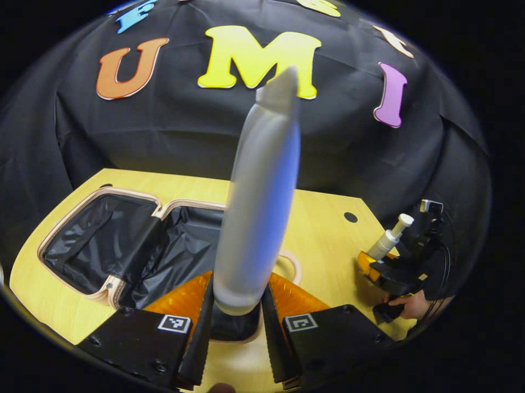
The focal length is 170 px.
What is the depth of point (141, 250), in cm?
25.8
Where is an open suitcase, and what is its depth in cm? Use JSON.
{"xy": [131, 245], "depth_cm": 25.7}
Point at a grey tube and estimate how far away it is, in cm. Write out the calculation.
Location: (259, 202)
Endpoints: (228, 197), (290, 210)
Apparent size = sqrt((290 - 228)^2 + (210 - 197)^2) = 63 px
Actual size ≈ 3.2 cm
Distance from the camera = focal length * actual size / apparent size = 170 * 3.2 / 63 = 8.6 cm
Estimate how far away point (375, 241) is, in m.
0.415
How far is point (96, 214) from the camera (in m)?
0.313
